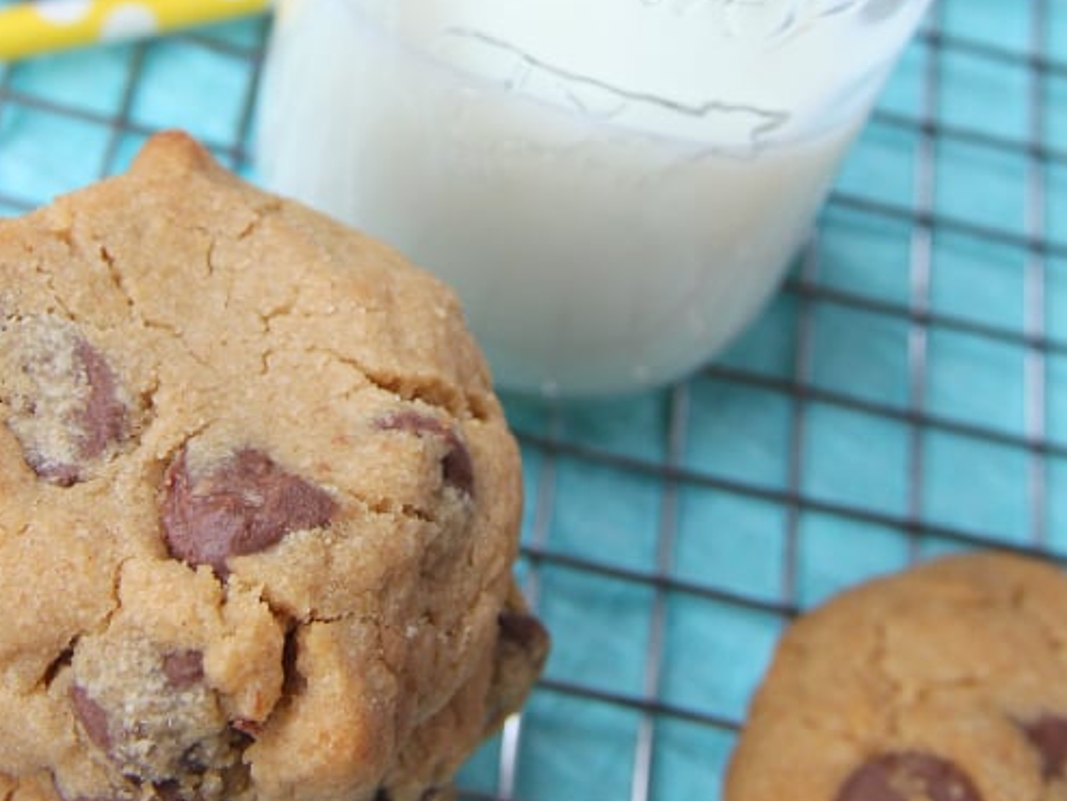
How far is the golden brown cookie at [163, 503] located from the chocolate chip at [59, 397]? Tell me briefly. About 1.2 cm.
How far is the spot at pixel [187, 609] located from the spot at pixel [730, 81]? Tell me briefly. About 7.1 cm.
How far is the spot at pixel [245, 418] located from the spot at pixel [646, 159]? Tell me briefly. About 5.2 cm.
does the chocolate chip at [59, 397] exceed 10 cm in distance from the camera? Yes.
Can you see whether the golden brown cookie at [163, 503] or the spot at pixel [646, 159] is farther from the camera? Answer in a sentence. The spot at pixel [646, 159], it's more distant.
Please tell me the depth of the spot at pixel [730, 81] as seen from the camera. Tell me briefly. Close to 27.8 cm.
